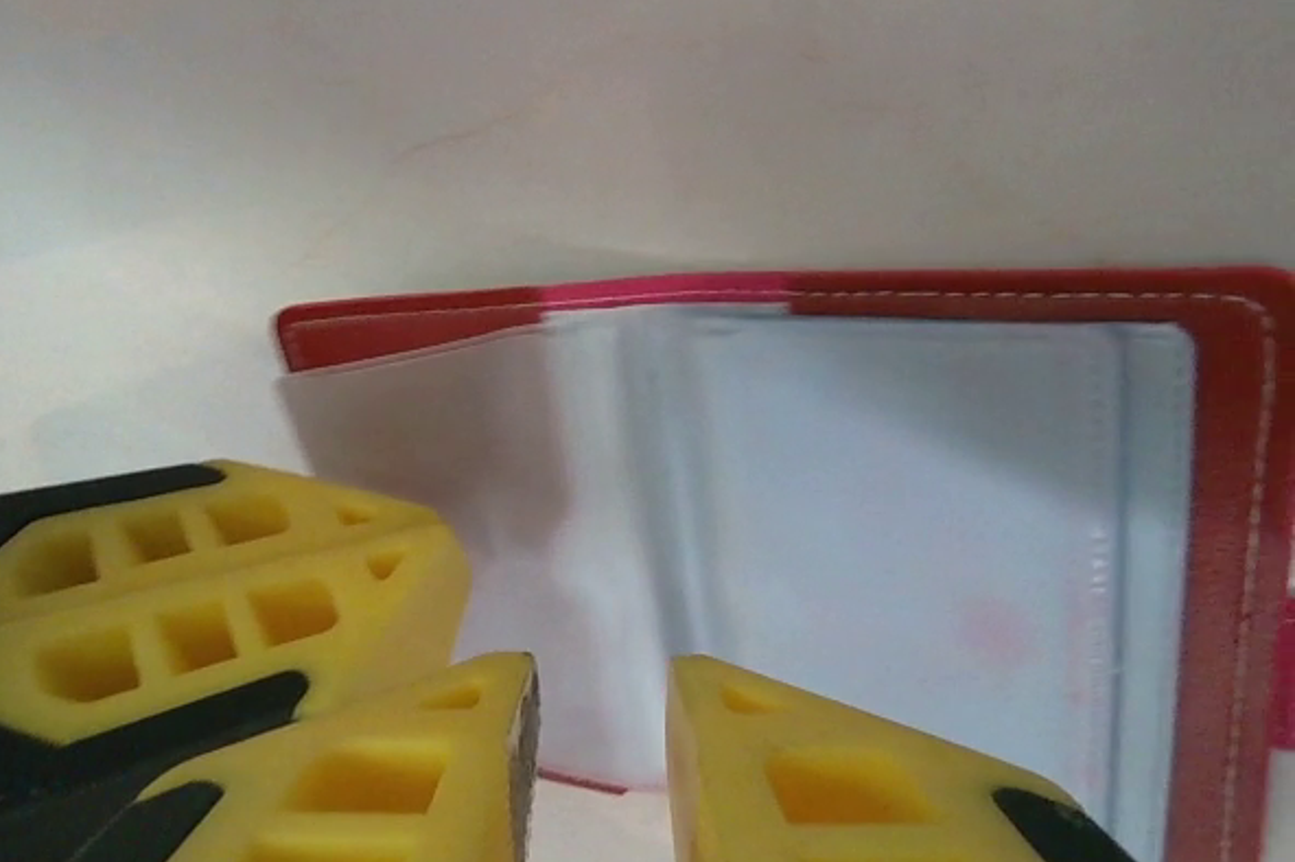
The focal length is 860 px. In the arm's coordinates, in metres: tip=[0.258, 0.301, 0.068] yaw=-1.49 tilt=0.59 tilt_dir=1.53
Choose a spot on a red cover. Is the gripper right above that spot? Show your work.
Red cover: at (1234, 309)
Where the gripper would land: (792, 489)
Gap right in the image ≈ 0.049 m
Gap up in the image ≈ 0.038 m
Image right, in the arm's axes = (cos(yaw), sin(yaw)) = (cos(-1.49), sin(-1.49)) = (0.081, -0.997)
Image up, in the arm's axes = (-sin(yaw), cos(yaw)) = (0.997, 0.081)
Move = gap right * image right + gap up * image up = 0.049 * (0.081, -0.997) + 0.038 * (0.997, 0.081) = (0.042, -0.046) m
New position = tip + move = (0.258, 0.301) + (0.042, -0.046) = (0.300, 0.255) m
Distance to move = sqrt(0.042^2 + (-0.046)^2) = 0.062 m
Lined up (within 0.02 m)? 0.062 >= 0.02, so no
